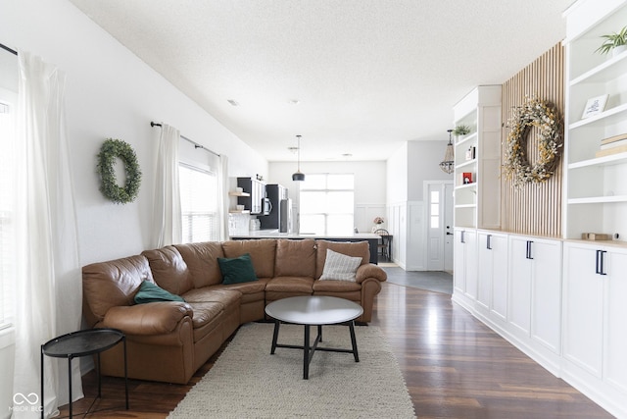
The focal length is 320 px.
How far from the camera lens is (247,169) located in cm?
764

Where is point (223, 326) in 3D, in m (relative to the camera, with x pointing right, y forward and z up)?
(-0.92, 3.25, -1.20)

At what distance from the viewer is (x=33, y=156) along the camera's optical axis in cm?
207

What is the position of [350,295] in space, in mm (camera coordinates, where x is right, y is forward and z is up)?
(458, 3938, -1074)

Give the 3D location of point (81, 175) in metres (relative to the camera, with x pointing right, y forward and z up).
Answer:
(-1.97, 2.69, 0.29)

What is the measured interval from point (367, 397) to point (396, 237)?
664cm

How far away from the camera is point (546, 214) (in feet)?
10.7

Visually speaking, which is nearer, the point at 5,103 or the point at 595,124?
the point at 5,103

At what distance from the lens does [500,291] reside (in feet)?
12.0

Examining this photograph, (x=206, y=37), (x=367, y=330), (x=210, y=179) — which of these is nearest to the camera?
(x=206, y=37)

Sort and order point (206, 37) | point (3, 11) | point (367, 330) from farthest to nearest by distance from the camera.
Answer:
point (367, 330) → point (206, 37) → point (3, 11)

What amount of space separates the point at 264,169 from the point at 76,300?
753 centimetres

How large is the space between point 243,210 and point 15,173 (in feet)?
14.6

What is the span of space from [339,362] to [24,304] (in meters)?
2.39

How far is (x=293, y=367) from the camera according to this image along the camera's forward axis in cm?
280

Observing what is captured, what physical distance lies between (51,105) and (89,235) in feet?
3.65

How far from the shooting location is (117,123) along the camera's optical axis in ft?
10.2

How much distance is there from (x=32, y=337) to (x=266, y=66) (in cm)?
314

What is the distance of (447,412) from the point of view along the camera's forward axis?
7.18ft

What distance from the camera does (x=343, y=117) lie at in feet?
18.0

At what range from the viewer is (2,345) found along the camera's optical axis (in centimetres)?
199

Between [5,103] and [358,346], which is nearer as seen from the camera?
[5,103]

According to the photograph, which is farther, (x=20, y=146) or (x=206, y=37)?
(x=206, y=37)
